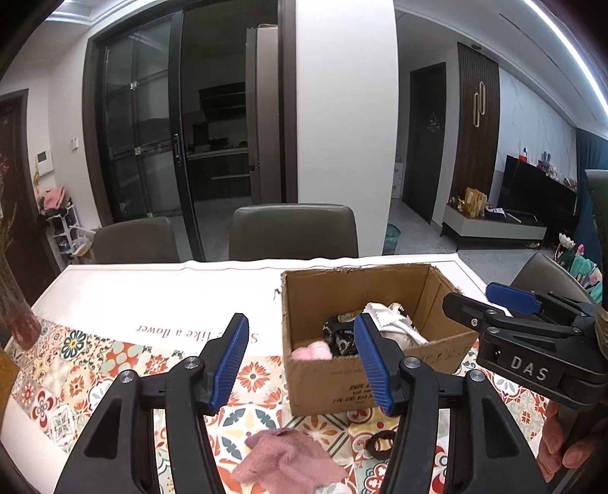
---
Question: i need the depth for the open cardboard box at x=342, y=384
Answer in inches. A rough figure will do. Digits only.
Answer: 9

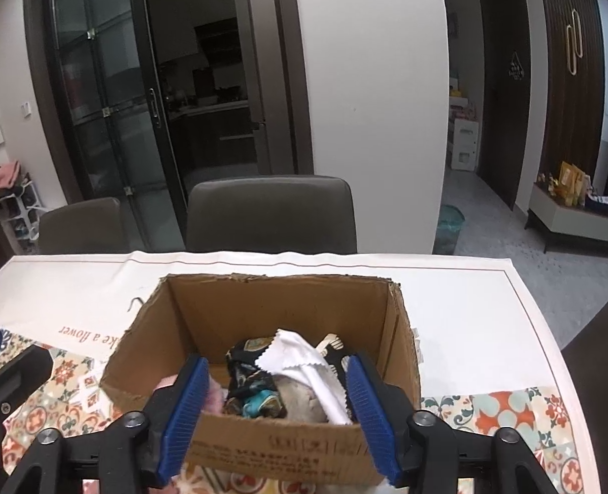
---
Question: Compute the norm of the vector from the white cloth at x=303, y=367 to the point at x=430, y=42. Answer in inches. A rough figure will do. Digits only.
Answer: 51

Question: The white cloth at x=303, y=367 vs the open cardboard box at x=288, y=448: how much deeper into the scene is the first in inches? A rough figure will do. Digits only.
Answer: 3

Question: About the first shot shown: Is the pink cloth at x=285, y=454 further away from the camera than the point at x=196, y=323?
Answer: no

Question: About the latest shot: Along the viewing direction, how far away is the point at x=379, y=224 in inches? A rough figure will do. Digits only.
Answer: 58

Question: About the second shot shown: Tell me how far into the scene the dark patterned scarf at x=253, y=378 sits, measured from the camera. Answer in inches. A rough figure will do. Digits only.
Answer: 11

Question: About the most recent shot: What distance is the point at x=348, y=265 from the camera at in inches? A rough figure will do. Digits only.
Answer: 22

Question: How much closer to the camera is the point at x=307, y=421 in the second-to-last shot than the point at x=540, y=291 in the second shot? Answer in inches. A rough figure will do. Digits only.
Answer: 47

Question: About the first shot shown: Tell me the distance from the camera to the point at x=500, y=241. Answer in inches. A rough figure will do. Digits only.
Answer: 81

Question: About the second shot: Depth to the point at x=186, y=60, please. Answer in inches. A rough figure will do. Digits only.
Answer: 119

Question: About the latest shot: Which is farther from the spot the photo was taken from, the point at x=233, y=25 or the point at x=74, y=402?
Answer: point at x=233, y=25

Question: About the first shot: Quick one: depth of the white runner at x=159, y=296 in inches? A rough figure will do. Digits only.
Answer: 19

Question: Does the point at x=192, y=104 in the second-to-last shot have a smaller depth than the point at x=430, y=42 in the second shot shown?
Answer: no

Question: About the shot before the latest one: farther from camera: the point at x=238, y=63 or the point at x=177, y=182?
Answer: point at x=238, y=63

